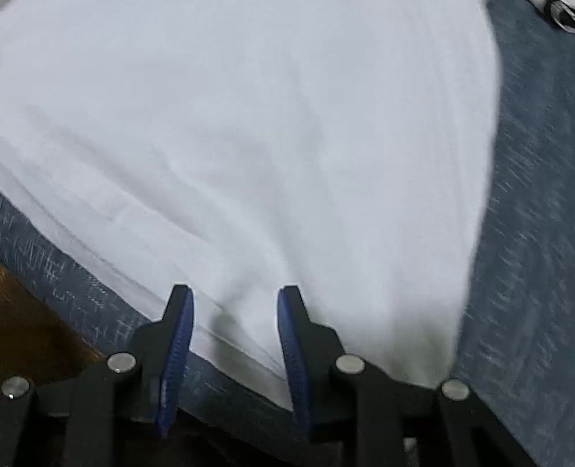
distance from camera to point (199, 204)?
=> Approx. 6.4 in
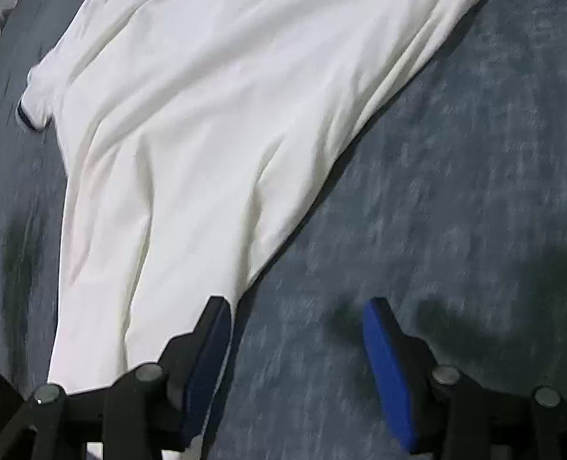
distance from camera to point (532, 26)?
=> Approx. 5.4 in
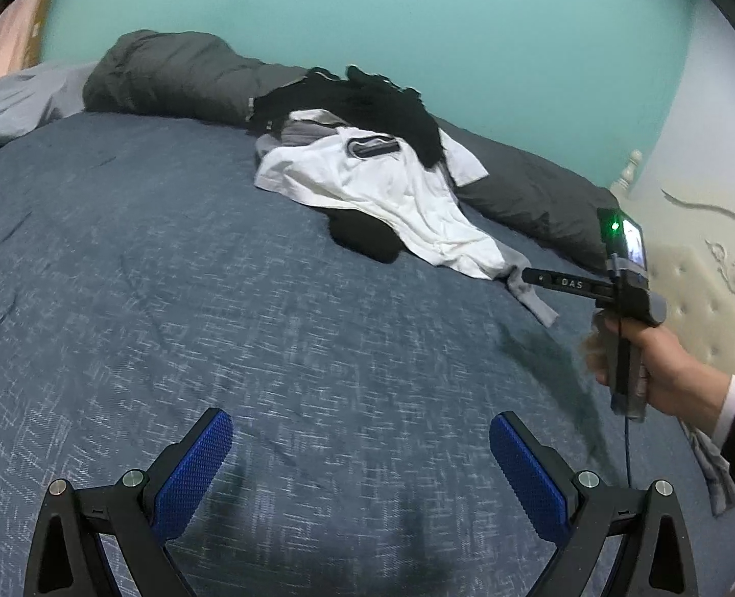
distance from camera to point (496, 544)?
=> Approx. 6.7 in
